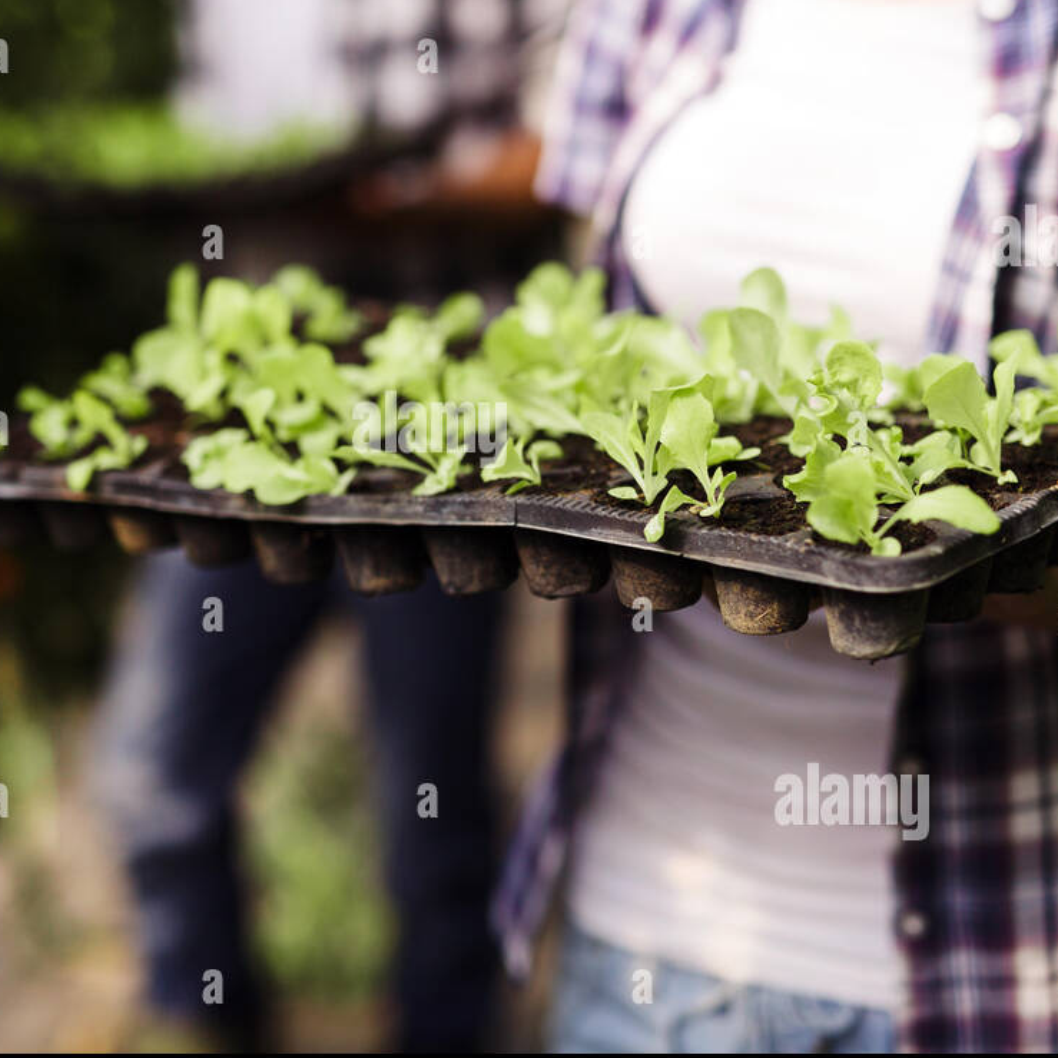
The white tank top located at (703, 690) is how far from the lettuce seedling located at (862, 504)? Answer: The distance is about 31.5 centimetres.
Distance of the point at (682, 803) relative to the point at (699, 846)? Answer: Somewhere around 2.3 centimetres.
Report the depth value at the white tank top located at (703, 690). Answer: The depth is 101.1 centimetres.
Tell me if the point at (609, 909) is beyond 260 centimetres from the camera. (yes/no) Answer: No.
